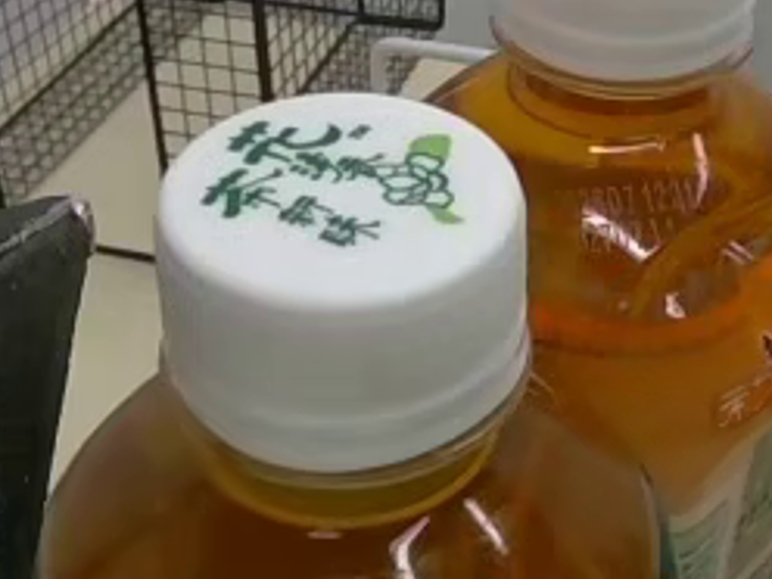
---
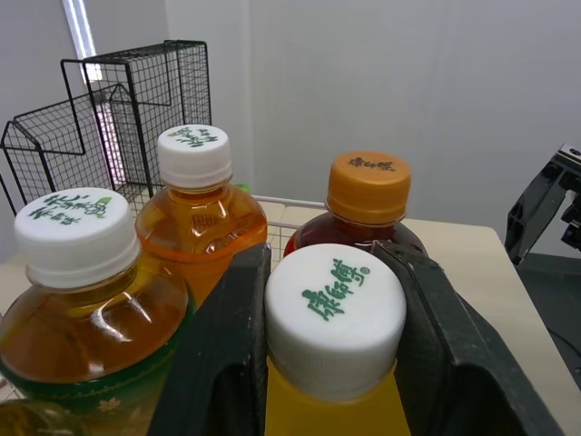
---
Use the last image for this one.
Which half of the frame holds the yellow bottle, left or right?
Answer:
left
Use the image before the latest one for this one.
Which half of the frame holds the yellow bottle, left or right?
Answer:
right
